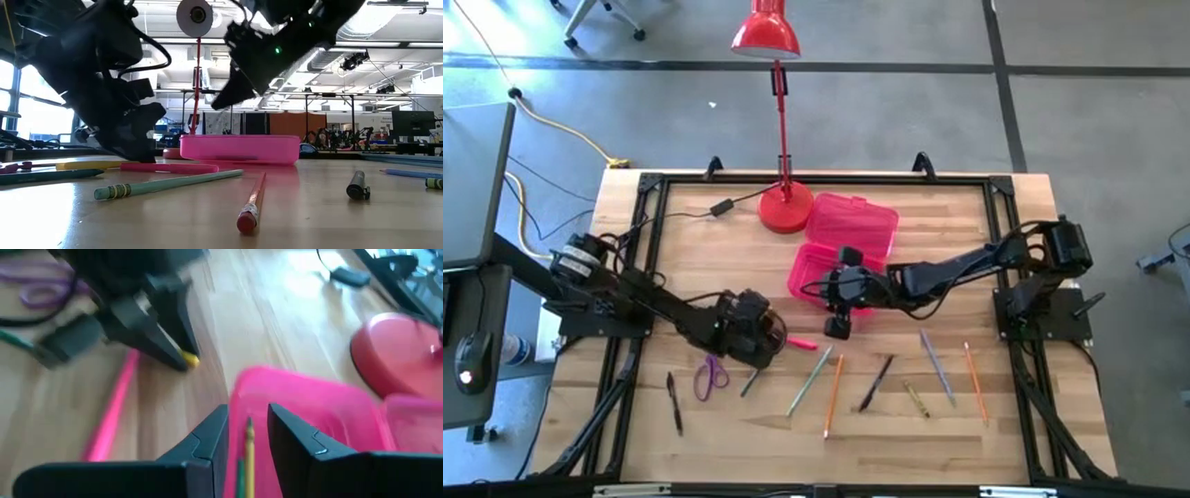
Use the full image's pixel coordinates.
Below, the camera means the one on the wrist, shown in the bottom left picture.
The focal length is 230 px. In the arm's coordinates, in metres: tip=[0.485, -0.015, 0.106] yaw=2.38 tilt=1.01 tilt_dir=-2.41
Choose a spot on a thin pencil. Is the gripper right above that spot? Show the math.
Thin pencil: at (249, 449)
Going straight down, the gripper lands at: (223, 468)
Offset right in the picture ≈ 0.022 m
Offset up in the picture ≈ 0.014 m
Picture right, in the arm's axes = (cos(yaw), sin(yaw)) = (cos(2.38), sin(2.38)) = (-0.724, 0.690)
Picture up, in the arm's axes = (-sin(yaw), cos(yaw)) = (-0.690, -0.724)
Move = offset right × picture right + offset up × picture up = 0.022 × (-0.724, 0.690) + 0.014 × (-0.690, -0.724) = (-0.026, 0.005) m
Goal = tip + move = (0.485, -0.015) + (-0.026, 0.005) = (0.459, -0.010) m
Distance to move = √((-0.026)² + 0.005²) = 0.026 m
Lined up (within 0.02 m)? 0.026 ≥ 0.02, so no
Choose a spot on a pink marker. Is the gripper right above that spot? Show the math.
Pink marker: at (111, 412)
Going straight down, the gripper lands at: (223, 468)
Offset right in the picture ≈ -0.100 m
Offset up in the picture ≈ 0.039 m
Picture right, in the arm's axes = (cos(yaw), sin(yaw)) = (cos(2.38), sin(2.38)) = (-0.724, 0.690)
Picture up, in the arm's axes = (-sin(yaw), cos(yaw)) = (-0.690, -0.724)
Move = offset right × picture right + offset up × picture up = -0.100 × (-0.724, 0.690) + 0.039 × (-0.690, -0.724) = (0.045, -0.097) m
Goal = tip + move = (0.485, -0.015) + (0.045, -0.097) = (0.530, -0.112) m
Distance to move = √(0.045² + (-0.097)²) = 0.107 m
Lined up (within 0.02 m)? 0.107 ≥ 0.02, so no
